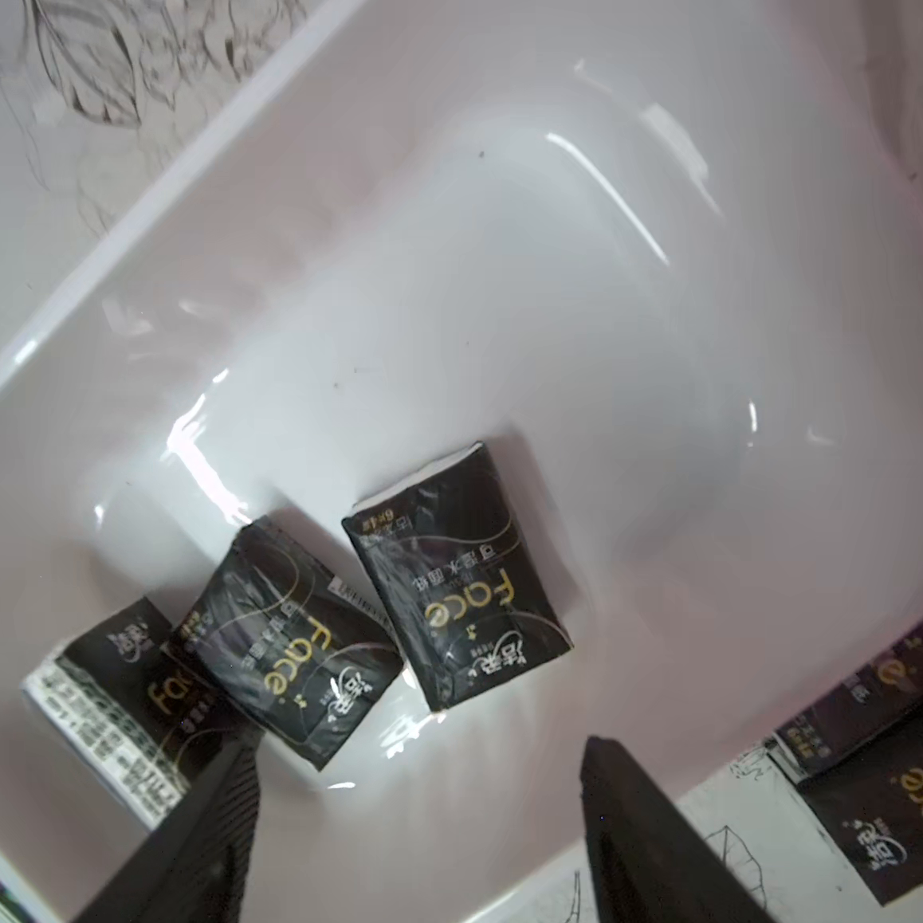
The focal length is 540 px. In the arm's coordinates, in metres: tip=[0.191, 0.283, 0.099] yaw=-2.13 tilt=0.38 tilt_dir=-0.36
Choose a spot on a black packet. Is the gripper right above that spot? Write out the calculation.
Black packet: at (436, 536)
Where the gripper would land: (441, 631)
Gap right in the image: about -0.001 m
Gap up in the image: about 0.026 m
Image right, in the arm's axes = (cos(yaw), sin(yaw)) = (cos(-2.13), sin(-2.13)) = (-0.531, -0.848)
Image up, in the arm's axes = (-sin(yaw), cos(yaw)) = (0.848, -0.531)
Move = gap right * image right + gap up * image up = -0.001 * (-0.531, -0.848) + 0.026 * (0.848, -0.531) = (0.023, -0.013) m
New position = tip + move = (0.191, 0.283) + (0.023, -0.013) = (0.214, 0.270) m
Length of the move = sqrt(0.023^2 + (-0.013)^2) = 0.026 m
Lined up (within 0.02 m)? 0.026 >= 0.02, so no
